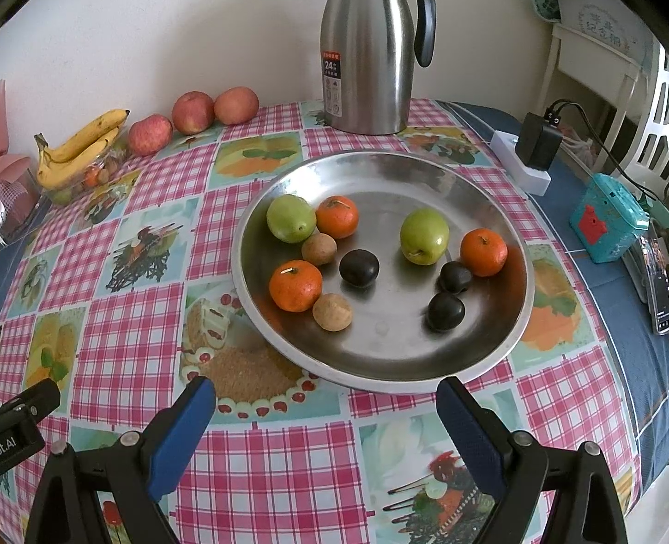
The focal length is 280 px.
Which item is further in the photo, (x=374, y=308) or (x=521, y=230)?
(x=521, y=230)

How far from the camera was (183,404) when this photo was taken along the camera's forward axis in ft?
0.253

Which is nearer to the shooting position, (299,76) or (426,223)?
(426,223)

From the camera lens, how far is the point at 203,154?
0.343m

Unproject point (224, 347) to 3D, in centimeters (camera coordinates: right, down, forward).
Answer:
(-7.9, 5.3, 18.6)

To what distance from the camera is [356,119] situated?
344mm

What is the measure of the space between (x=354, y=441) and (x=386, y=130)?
1.209 ft

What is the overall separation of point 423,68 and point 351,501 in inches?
24.29

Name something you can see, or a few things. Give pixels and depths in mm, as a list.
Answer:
- steel plate (487, 199): 230 mm
- steel kettle (367, 62): 278 mm

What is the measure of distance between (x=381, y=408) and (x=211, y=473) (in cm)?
11.8

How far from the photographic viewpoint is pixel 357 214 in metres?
0.230

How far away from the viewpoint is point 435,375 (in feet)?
0.478

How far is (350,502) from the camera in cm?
12.3

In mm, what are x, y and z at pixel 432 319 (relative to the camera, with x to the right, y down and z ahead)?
(68, 31, 185)

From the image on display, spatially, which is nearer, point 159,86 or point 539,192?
point 539,192

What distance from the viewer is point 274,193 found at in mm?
239

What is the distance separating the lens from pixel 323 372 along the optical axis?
14.3cm

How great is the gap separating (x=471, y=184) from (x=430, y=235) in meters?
0.094
